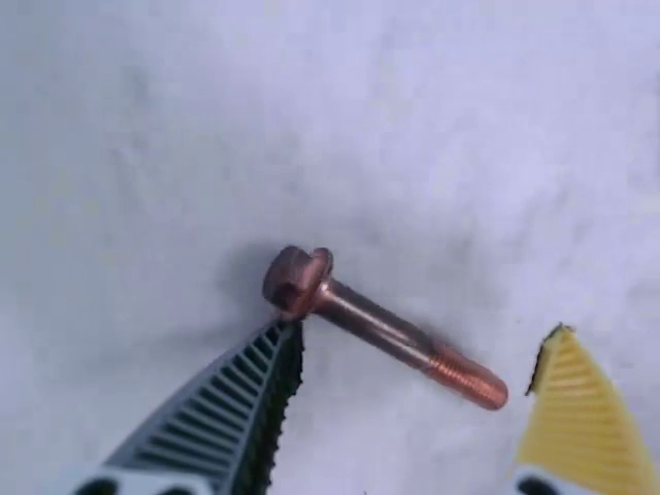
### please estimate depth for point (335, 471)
around 129 millimetres

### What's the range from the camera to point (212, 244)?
around 117 millimetres

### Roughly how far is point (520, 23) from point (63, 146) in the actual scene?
around 120 millimetres

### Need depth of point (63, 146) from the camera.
around 110 millimetres

